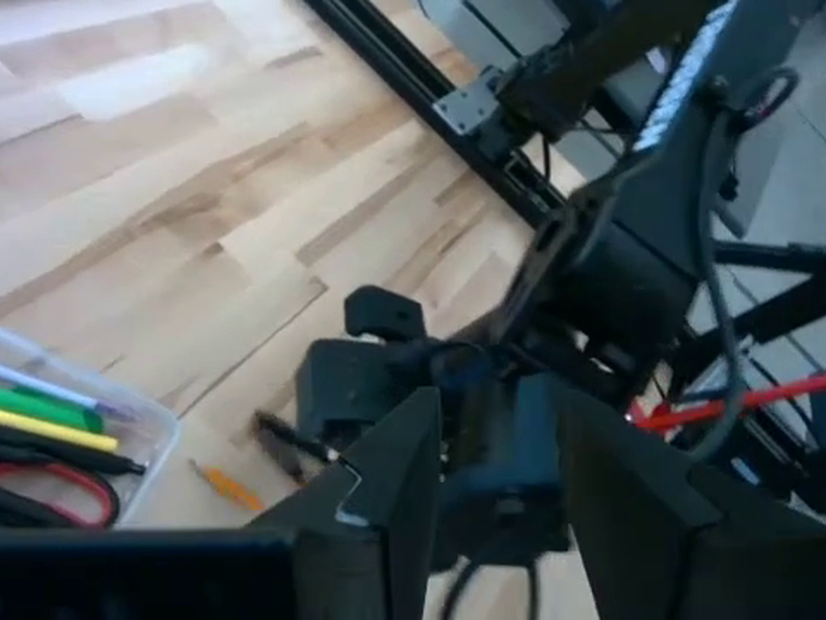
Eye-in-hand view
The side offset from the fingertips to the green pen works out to 25.2 cm to the left.
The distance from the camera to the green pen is 32.5 cm.
